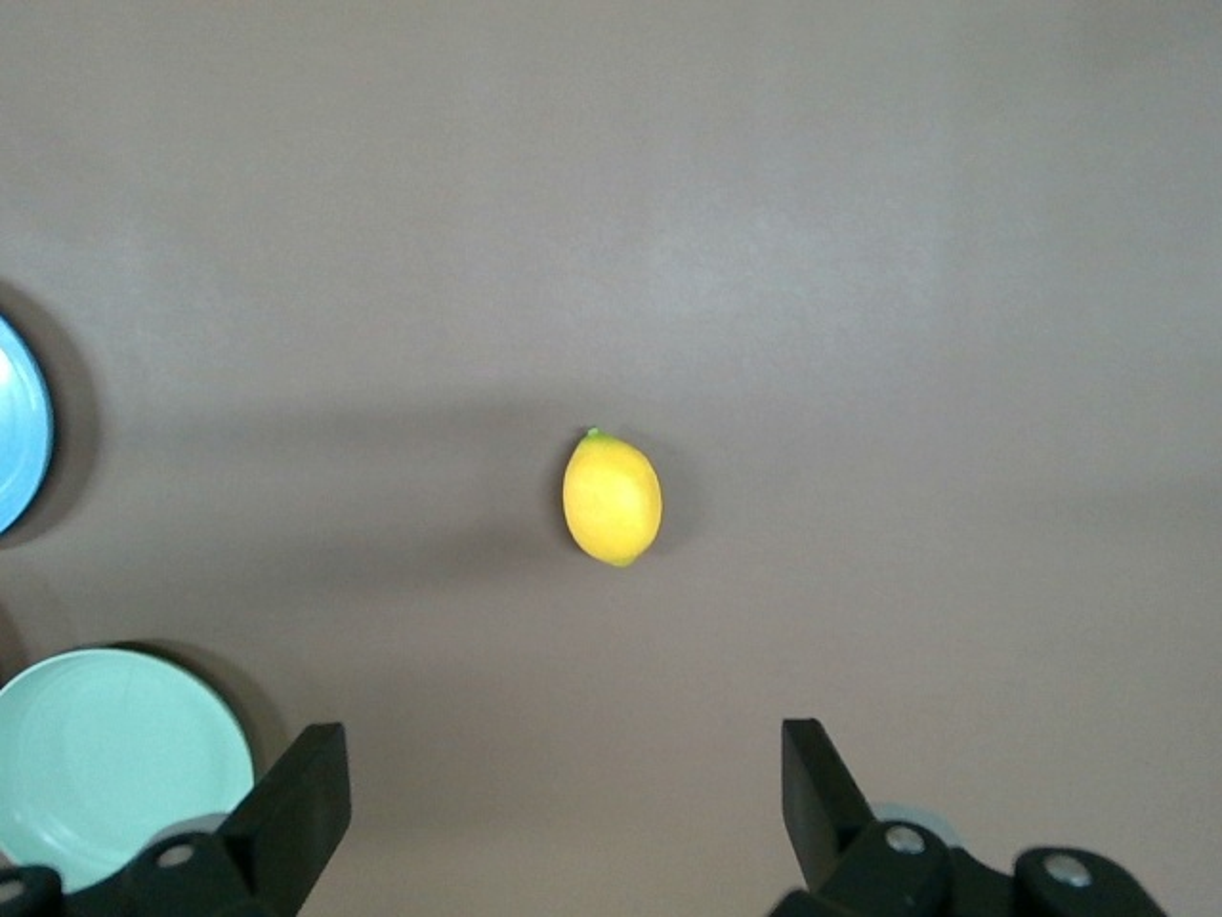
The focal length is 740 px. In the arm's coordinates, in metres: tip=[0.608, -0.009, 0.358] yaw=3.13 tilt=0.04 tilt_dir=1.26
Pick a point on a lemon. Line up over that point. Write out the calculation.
Lemon: pixel (613, 491)
Spot straight below the gripper: (599, 483)
Offset right in the picture ≈ 0.009 m
Offset up in the picture ≈ -0.006 m
Picture right, in the arm's axes = (cos(yaw), sin(yaw)) = (cos(3.13), sin(3.13)) = (-1.000, 0.012)
Picture up, in the arm's axes = (-sin(yaw), cos(yaw)) = (-0.012, -1.000)
Move = offset right · picture right + offset up · picture up = 0.009 · (-1.000, 0.012) + (-0.006) · (-0.012, -1.000) = (-0.009, 0.006) m
New position = tip + move = (0.608, -0.009) + (-0.009, 0.006) = (0.599, -0.003) m
Distance to move = √((-0.009)² + 0.006²) = 0.011 m
Already lined up (within 0.02 m)? 0.011 < 0.02, so yes
